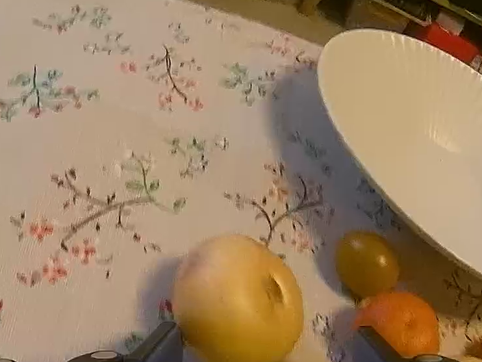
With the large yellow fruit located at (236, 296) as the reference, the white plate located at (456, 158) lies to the right in the picture.
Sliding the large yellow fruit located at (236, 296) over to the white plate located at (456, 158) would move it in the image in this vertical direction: up.
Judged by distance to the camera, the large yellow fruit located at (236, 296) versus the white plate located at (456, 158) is closer.
